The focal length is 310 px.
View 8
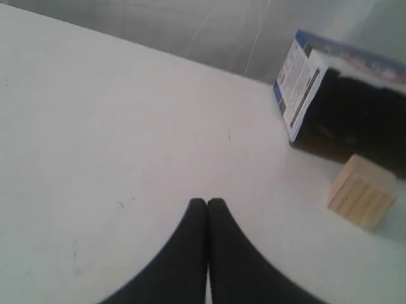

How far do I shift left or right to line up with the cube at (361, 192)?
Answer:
20.5 cm to the right
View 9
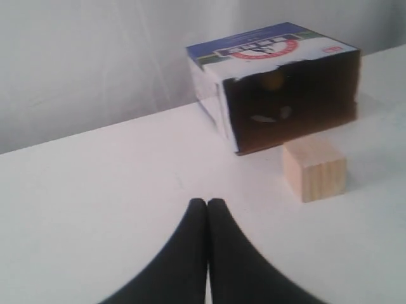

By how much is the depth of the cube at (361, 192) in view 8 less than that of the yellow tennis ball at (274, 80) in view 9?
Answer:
9.3 cm
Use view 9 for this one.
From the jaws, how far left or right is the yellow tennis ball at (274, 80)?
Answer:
11.5 cm to the right
